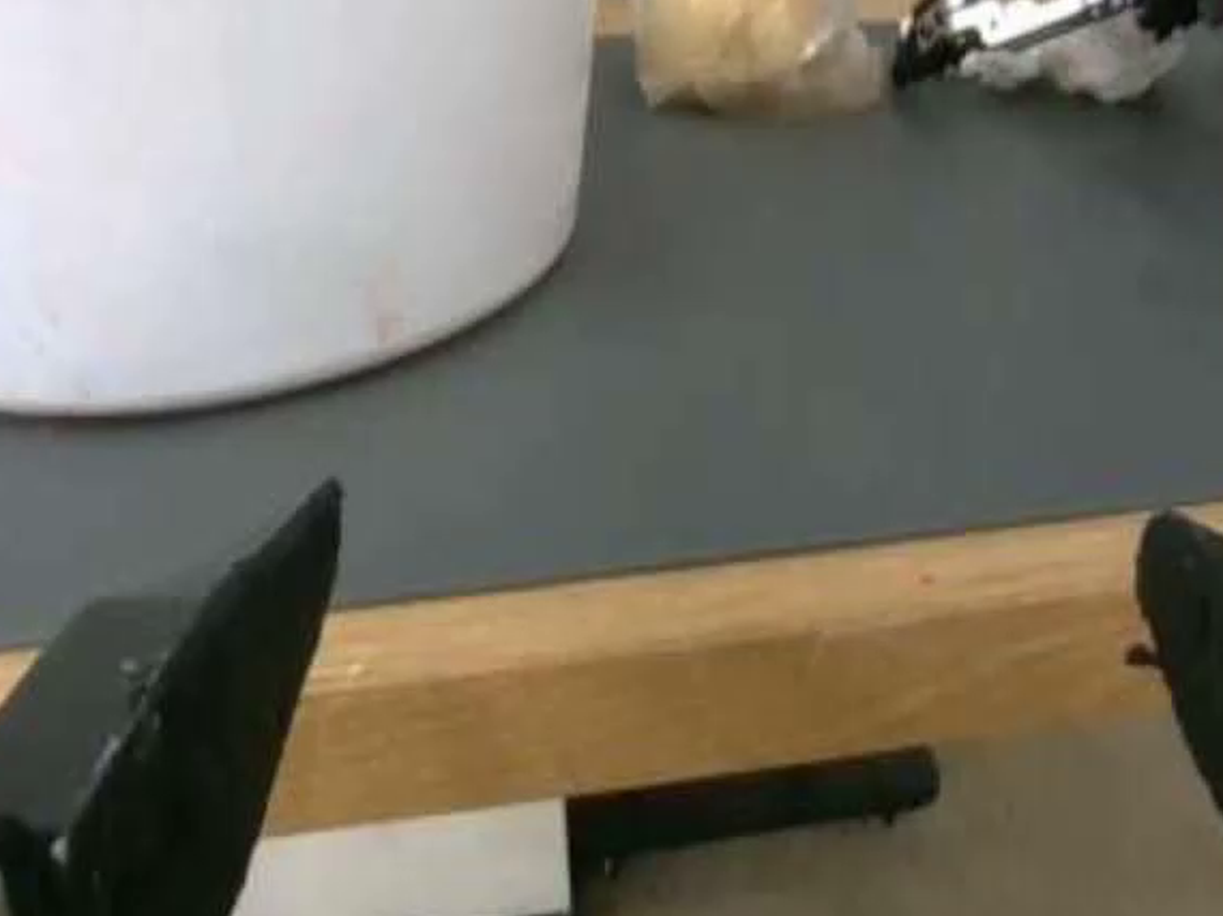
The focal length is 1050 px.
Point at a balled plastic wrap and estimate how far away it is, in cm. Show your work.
Pixel: (745, 11)
Opposite edges: (631, 1), (852, 1)
Span in the image = 852 − 631 = 221 px
Real span ≈ 8.8 cm
Depth = focal length × real span ÷ span in the image = 1050 × 8.8 ÷ 221 = 41.8 cm
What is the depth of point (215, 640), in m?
0.10
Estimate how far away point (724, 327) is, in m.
0.25
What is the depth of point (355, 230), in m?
0.21
